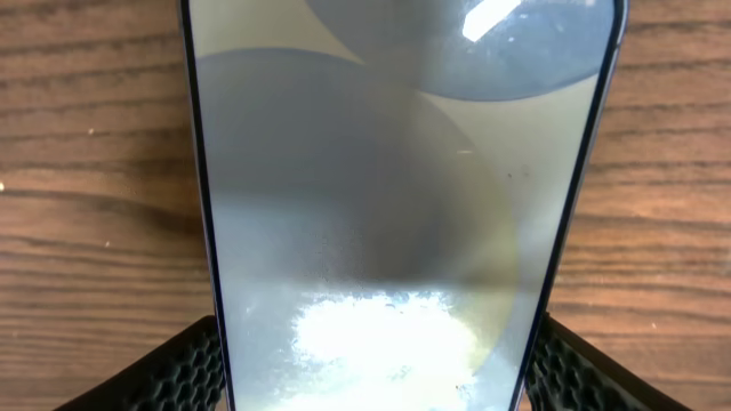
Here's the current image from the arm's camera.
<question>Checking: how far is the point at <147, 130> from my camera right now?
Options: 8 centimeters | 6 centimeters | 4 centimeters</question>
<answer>8 centimeters</answer>
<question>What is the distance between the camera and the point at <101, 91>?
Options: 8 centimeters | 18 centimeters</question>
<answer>8 centimeters</answer>
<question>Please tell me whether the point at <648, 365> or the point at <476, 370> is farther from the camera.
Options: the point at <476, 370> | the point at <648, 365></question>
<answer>the point at <648, 365></answer>
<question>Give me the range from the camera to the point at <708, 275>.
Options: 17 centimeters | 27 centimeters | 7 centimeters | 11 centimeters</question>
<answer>11 centimeters</answer>
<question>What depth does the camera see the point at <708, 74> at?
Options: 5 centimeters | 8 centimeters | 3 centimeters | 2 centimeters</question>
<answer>8 centimeters</answer>
